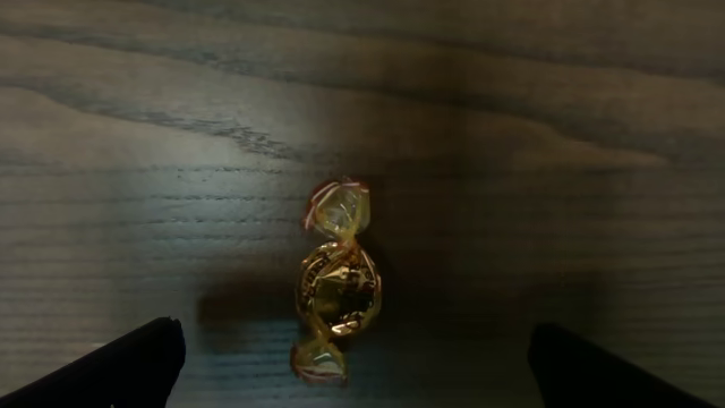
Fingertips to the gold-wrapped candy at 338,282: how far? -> 1.4 cm.
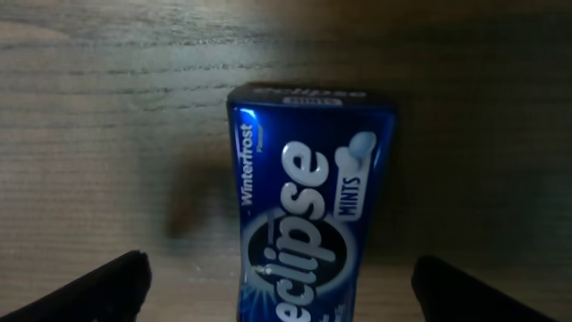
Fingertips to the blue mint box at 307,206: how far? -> 3.5 cm.
